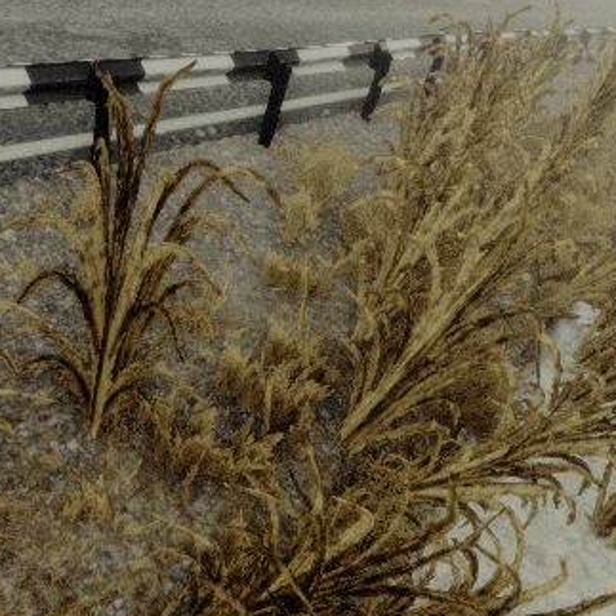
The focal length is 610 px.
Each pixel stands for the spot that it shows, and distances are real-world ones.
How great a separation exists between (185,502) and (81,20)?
20.4 feet

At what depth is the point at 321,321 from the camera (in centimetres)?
442

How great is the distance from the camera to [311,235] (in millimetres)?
5261

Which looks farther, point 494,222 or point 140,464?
point 494,222

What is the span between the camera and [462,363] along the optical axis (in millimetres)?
2875

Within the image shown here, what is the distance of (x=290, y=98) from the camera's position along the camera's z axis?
7198mm

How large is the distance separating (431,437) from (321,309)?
3.84 feet

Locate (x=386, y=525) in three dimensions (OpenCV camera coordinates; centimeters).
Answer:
(37, 101, 303)

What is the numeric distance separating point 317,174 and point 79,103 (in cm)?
231

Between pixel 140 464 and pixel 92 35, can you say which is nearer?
pixel 140 464

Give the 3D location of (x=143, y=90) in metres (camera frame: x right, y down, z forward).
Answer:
(-1.36, -1.82, 4.90)

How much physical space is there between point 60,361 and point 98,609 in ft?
3.33

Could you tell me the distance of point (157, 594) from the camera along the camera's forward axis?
2.78m

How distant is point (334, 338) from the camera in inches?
170

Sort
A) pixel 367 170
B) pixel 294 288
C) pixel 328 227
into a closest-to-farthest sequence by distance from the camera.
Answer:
pixel 294 288, pixel 328 227, pixel 367 170

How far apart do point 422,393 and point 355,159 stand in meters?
4.15

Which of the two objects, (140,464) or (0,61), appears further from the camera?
(0,61)

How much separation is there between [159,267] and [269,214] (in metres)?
2.77

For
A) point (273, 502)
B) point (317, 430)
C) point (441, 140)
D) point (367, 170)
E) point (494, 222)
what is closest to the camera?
point (273, 502)

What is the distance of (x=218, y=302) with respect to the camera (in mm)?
3741

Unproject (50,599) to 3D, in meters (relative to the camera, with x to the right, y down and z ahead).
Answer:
(-1.03, 1.16, 2.63)

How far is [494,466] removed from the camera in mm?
2984

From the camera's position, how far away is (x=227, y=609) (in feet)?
6.52
